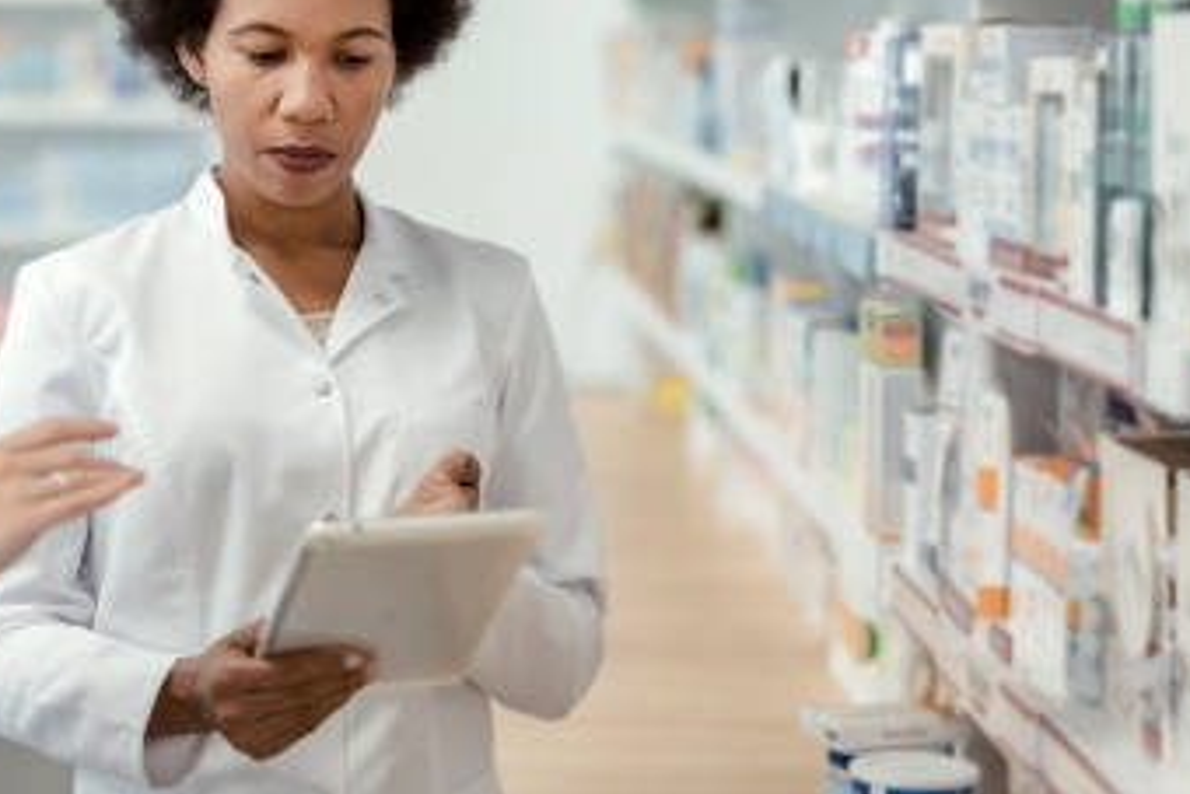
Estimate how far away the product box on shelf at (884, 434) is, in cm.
283.4
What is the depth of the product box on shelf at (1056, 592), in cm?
208.4
